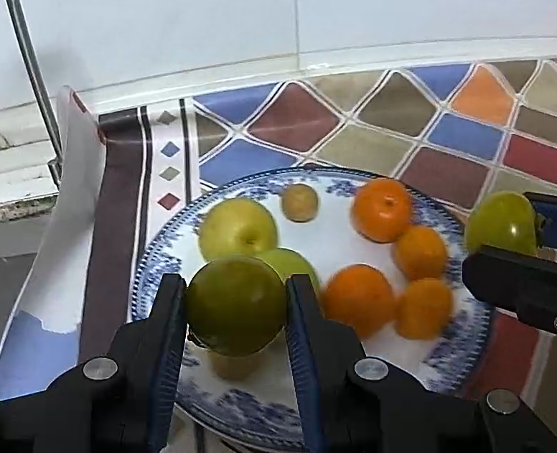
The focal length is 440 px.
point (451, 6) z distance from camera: 16 inches
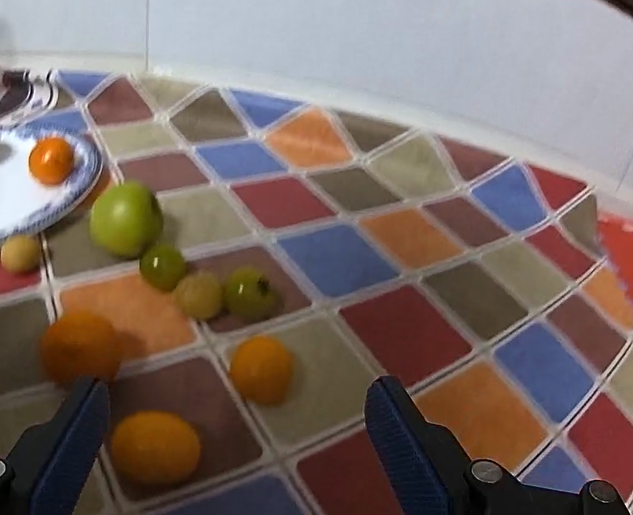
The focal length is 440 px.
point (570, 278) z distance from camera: 14 inches
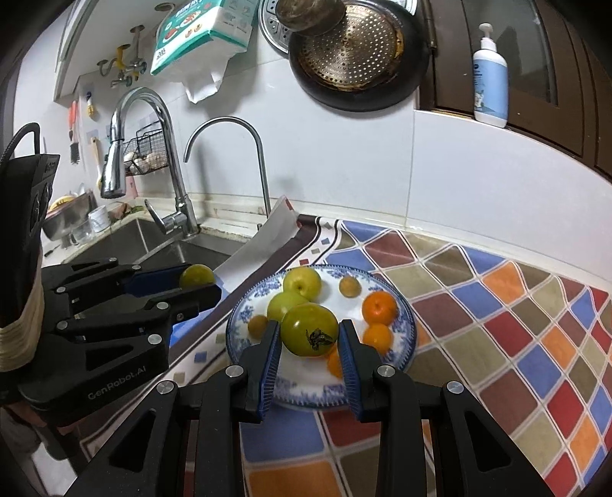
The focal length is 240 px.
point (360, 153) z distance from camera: 14 inches
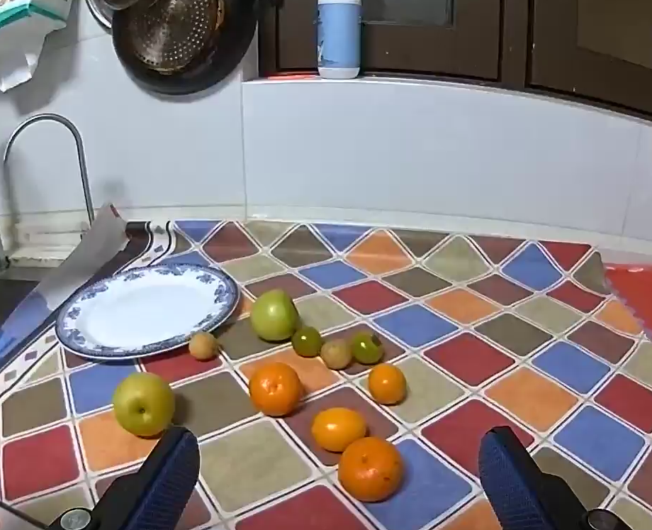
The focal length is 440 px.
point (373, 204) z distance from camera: 24 inches
